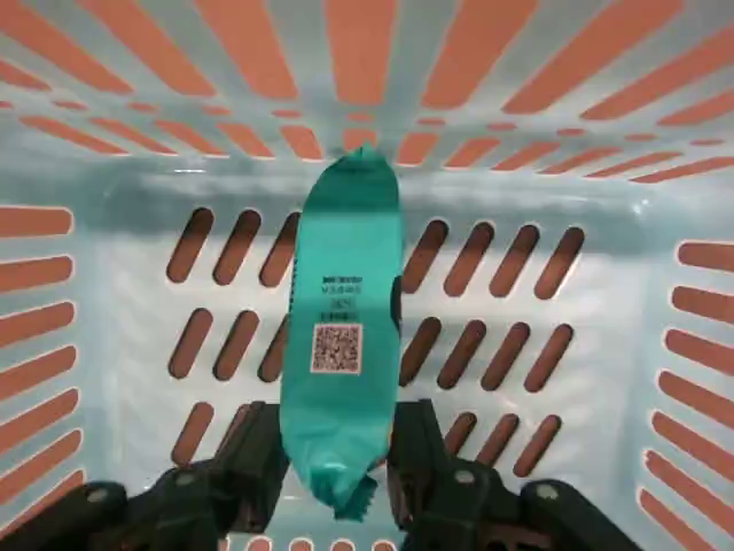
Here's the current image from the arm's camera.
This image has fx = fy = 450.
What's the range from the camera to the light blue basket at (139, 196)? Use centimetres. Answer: 20 cm.
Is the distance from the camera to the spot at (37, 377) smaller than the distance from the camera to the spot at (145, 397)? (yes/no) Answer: Yes.
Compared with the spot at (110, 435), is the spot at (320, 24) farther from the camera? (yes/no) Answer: No.
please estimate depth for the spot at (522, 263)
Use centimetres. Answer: 21 cm.
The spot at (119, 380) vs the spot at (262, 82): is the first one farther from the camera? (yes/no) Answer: Yes.
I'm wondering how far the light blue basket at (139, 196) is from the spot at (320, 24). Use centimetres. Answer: 17 cm.
